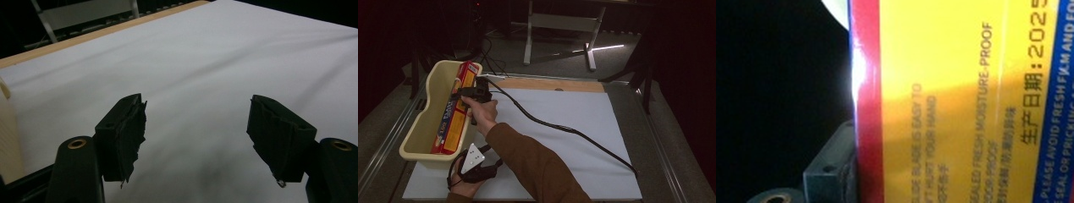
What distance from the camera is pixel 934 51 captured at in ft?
0.238

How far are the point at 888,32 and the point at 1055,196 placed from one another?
0.055m

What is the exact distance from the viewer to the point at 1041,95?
7.1 centimetres

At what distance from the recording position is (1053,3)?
0.066m

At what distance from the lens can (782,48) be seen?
79.8 centimetres

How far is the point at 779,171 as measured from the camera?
85.5 centimetres

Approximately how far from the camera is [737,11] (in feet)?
2.494

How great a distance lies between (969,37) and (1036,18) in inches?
0.56

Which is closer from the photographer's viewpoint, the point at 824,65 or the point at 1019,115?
the point at 1019,115

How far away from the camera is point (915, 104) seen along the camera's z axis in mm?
76

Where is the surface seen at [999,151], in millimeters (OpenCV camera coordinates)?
(25, 12, 75)

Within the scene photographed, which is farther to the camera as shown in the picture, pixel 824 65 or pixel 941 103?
pixel 824 65

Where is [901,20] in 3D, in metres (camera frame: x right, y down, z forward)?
(0.002, -0.017, 0.072)

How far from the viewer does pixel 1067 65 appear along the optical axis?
6.8cm

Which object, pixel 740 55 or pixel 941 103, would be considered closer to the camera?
pixel 941 103

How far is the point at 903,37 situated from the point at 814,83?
783 millimetres

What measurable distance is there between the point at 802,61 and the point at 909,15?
0.779m

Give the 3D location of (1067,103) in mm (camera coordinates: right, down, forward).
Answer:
(38, 0, 70)

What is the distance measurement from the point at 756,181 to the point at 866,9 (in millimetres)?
864

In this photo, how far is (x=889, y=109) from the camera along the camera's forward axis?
0.254 ft
